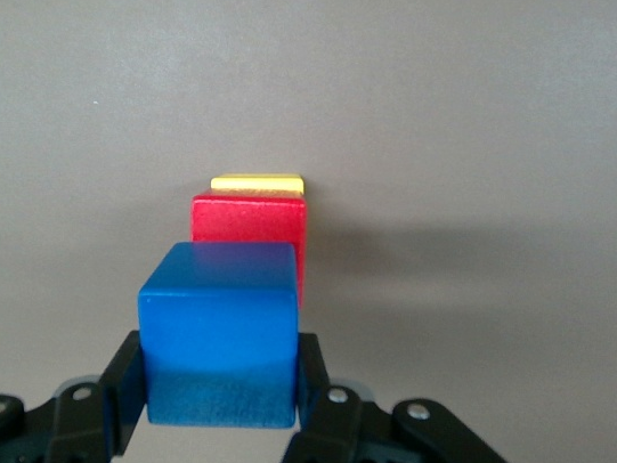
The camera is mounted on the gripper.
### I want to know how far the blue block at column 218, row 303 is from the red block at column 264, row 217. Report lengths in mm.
56

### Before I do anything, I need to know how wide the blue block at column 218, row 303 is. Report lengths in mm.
50

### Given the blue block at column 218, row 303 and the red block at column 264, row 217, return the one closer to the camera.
blue block

